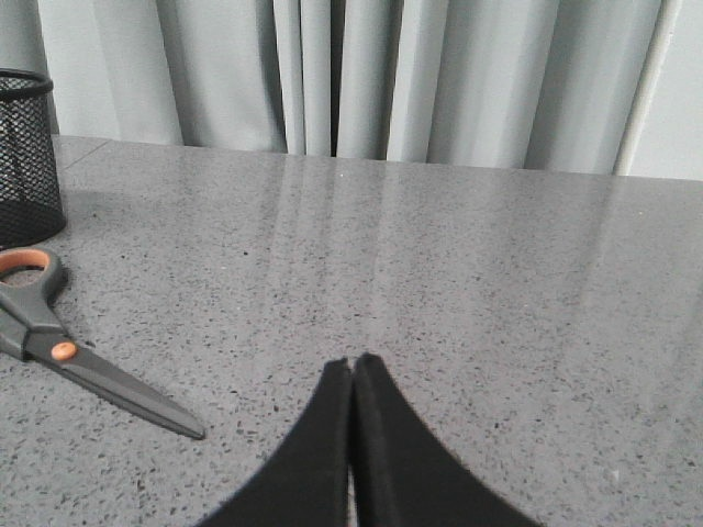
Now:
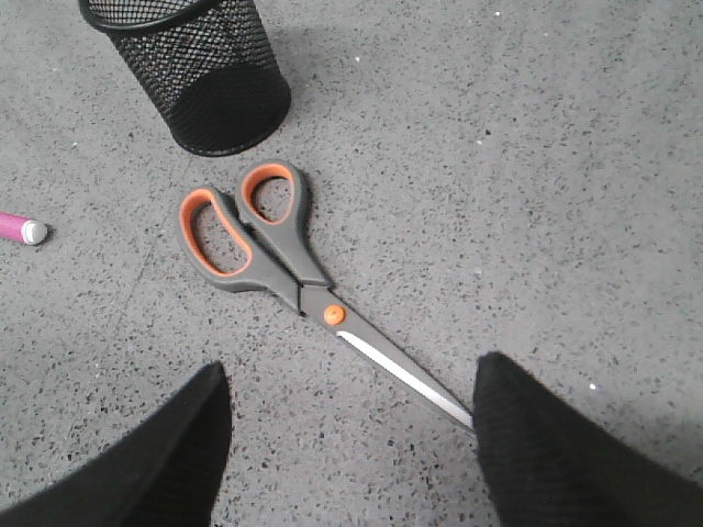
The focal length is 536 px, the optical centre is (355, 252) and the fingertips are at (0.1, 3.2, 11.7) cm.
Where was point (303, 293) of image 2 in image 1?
[31, 336]
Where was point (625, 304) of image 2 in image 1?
[348, 346]
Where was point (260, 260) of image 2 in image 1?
out of view
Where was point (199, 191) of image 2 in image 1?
out of view
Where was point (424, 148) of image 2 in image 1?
[188, 258]
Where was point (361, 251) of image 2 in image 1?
[109, 317]
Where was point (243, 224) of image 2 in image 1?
out of view
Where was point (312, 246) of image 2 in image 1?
[55, 312]
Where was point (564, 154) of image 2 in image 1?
[304, 267]
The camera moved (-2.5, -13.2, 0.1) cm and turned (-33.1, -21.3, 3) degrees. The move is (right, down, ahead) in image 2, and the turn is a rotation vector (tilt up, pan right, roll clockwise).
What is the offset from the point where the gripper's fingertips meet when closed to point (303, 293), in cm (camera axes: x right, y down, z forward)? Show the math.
Match in image 1: (31, 336)
Lens distortion: small
With the camera's turn undone = (31, 336) rotated by (33.1, 21.3, -3) degrees = (249, 30)
Shift in y = 30 - 293 = -263 px
Pixels from centre = 30 - 252 = -222 px
Depth = (focal length * move down - pixels from centre * move ahead) / shift = (536 * (-13.2) - (-222) * 0.1) / (-263) = (-7075.2 - (-22.2)) / (-263) = -7053 / (-263) = 26.8 cm
Right of the camera = (x - centre x) * depth / focal length = (303 - 355) * 26.8 / 536 = -2.6 cm
Down from the camera = (y - centre y) * depth / focal length = (293 - 252) * 26.8 / 536 = 2.0 cm
From the fingertips = (right, down, depth) - fingertips = (-2.6, 2.0, 26.8) - (0.1, 3.2, 11.7) = (-2.7, -1.2, 15.1) cm
Between the fingers? no
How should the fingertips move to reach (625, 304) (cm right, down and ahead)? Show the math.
Match in image 1: (348, 346)
Lens distortion: small
With the camera's turn undone = (348, 346) rotated by (33.1, 21.3, -3) degrees = (566, 8)
Shift in y = 8 - 304 = -296 px
Pixels from centre = 8 - 252 = -244 px
Depth = (focal length * move down - pixels from centre * move ahead) / shift = (536 * (-13.2) - (-244) * 0.1) / (-296) = (-7075.2 - (-24.4)) / (-296) = -7050.8 / (-296) = 23.8 cm
Right of the camera = (x - centre x) * depth / focal length = (625 - 355) * 23.8 / 536 = 12.0 cm
Down from the camera = (y - centre y) * depth / focal length = (304 - 252) * 23.8 / 536 = 2.3 cm
From the fingertips = (right, down, depth) - fingertips = (12.0, 2.3, 23.8) - (0.1, 3.2, 11.7) = (11.9, -0.9, 12.1) cm
Between the fingers? no
